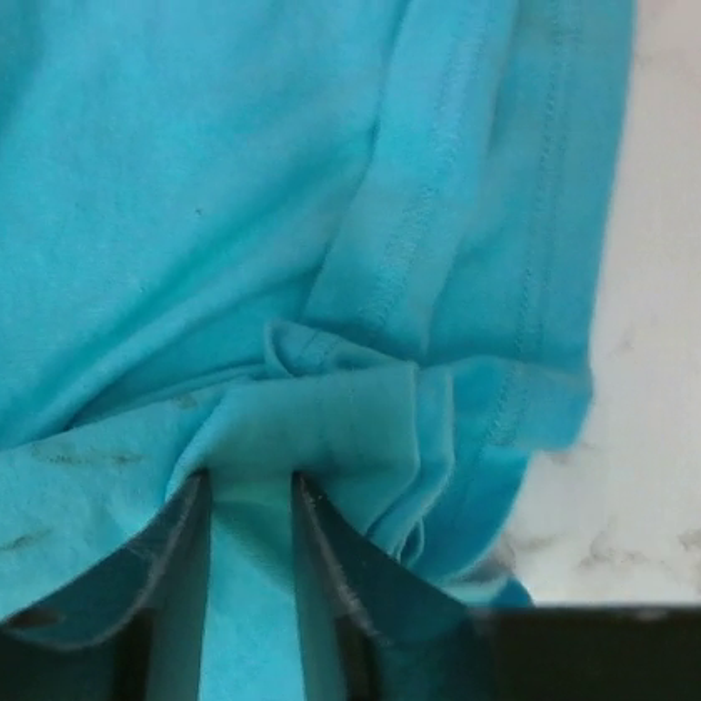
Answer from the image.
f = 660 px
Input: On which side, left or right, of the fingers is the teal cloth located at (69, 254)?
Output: Left
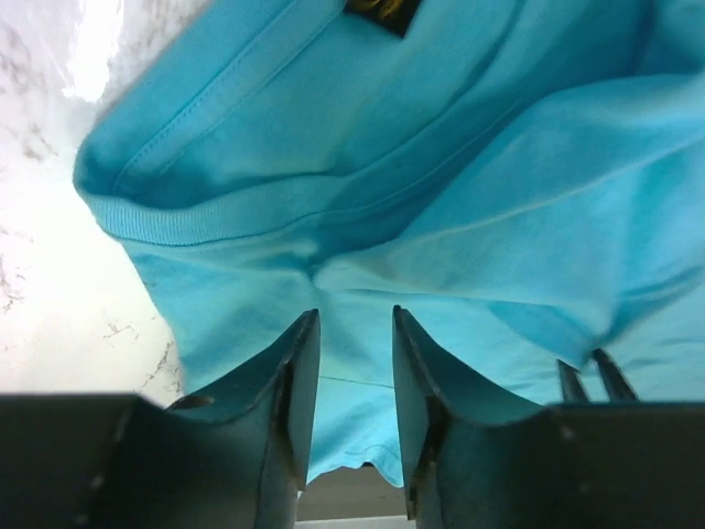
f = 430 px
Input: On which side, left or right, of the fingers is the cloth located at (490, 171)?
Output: Right
